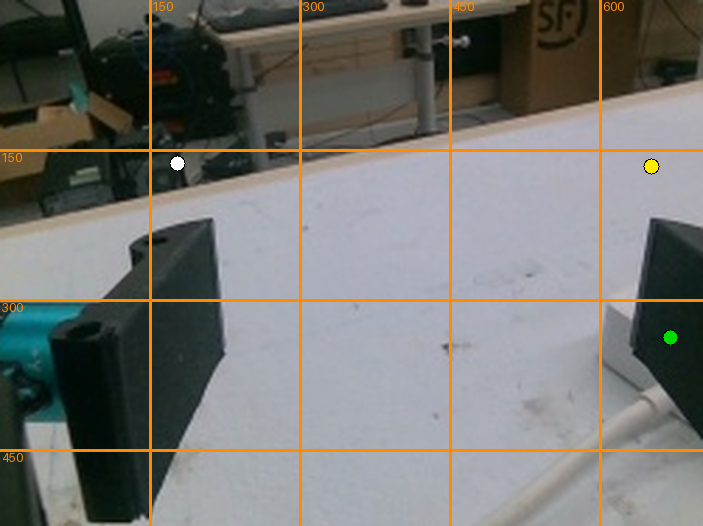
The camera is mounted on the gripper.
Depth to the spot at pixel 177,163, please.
The depth is 1.686 metres.
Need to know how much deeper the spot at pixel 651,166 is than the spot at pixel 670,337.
Roughly 0.332 metres farther from the camera.
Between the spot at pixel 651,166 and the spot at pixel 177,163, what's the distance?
Estimated: 1.446 metres.
